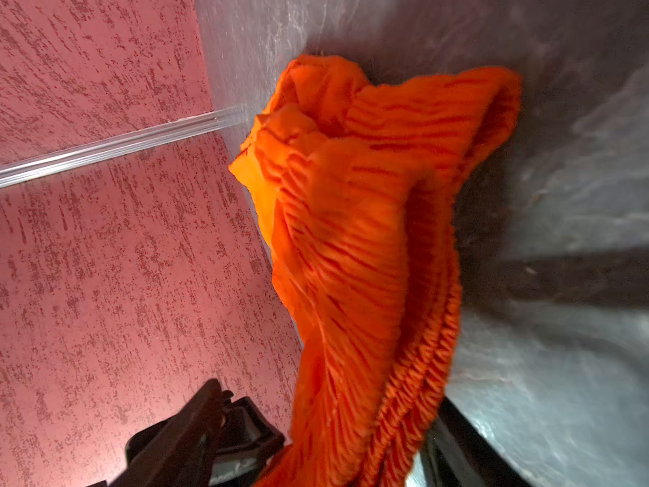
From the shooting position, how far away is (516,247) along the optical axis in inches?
3.35

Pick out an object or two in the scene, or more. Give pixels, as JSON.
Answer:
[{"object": "bunched orange shorts", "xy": [351, 231]}]

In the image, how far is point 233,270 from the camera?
759mm

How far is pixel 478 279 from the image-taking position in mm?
103

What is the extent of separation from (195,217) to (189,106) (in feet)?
0.909

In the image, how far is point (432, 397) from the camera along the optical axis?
75 mm

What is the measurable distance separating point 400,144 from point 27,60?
68.0 centimetres

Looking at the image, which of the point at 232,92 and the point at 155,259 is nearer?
the point at 232,92

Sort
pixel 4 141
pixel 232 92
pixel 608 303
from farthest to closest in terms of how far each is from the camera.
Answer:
pixel 4 141 > pixel 232 92 > pixel 608 303

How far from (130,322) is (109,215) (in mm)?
266

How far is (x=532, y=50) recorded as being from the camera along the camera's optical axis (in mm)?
64

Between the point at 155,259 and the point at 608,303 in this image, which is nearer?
the point at 608,303

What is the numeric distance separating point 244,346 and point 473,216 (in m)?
0.747

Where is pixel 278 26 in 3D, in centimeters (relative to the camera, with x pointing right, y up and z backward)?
(-3.1, 13.7, -18.0)

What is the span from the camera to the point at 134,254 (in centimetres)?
69.5

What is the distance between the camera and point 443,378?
7.5cm

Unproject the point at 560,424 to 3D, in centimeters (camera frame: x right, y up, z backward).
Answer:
(7.7, -5.5, -9.4)

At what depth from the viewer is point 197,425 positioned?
71 mm
